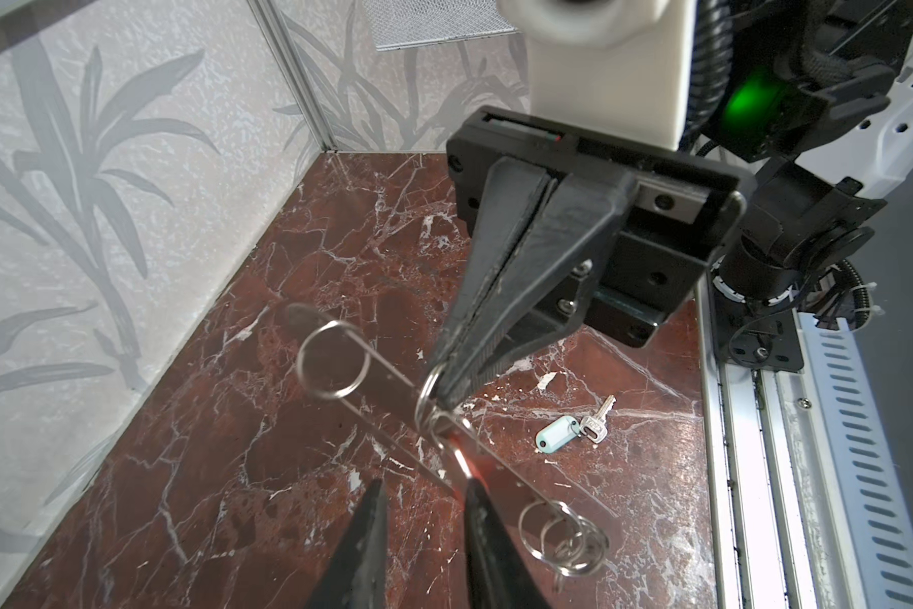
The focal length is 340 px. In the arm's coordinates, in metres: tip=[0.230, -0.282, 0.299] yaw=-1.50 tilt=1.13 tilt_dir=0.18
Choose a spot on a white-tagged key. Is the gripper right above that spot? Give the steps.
White-tagged key: pixel (557, 433)
Where the gripper would land: (496, 556)
Offset right in the picture ≈ 0.078 m
Offset up in the picture ≈ 0.099 m
Picture right, in the arm's axes = (cos(yaw), sin(yaw)) = (cos(-1.50), sin(-1.50)) = (0.071, -0.997)
Picture up, in the arm's axes = (-sin(yaw), cos(yaw)) = (0.997, 0.071)
Move = offset right × picture right + offset up × picture up = 0.078 × (0.071, -0.997) + 0.099 × (0.997, 0.071) = (0.104, -0.071) m
New position = tip + move = (0.230, -0.282) + (0.104, -0.071) = (0.334, -0.353) m
Distance to move = √(0.104² + (-0.071)²) = 0.126 m
Lined up (within 0.02 m)? 0.126 ≥ 0.02, so no
